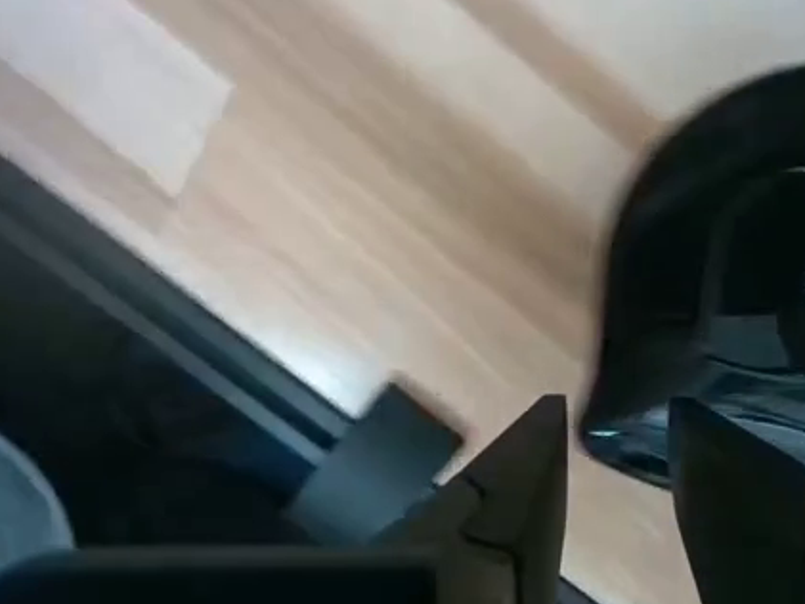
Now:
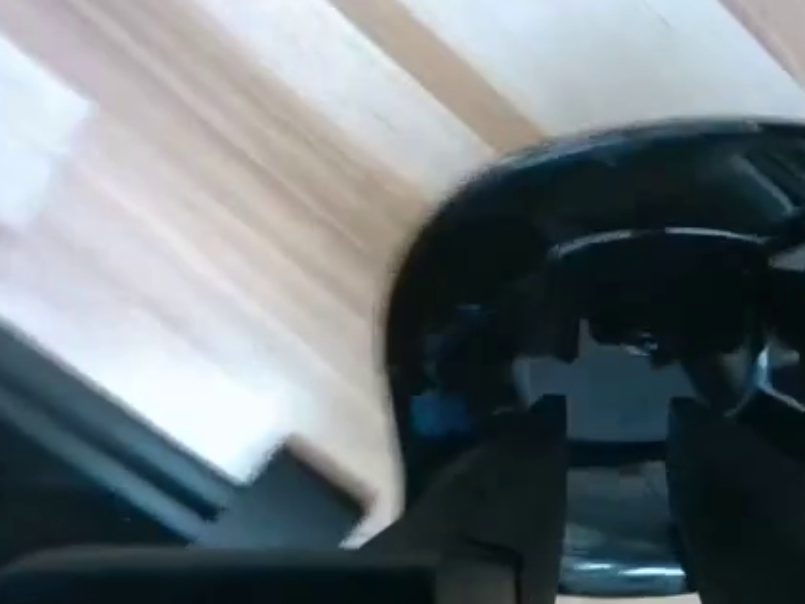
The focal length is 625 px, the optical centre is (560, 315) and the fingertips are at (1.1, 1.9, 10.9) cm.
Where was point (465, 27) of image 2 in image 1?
[576, 19]
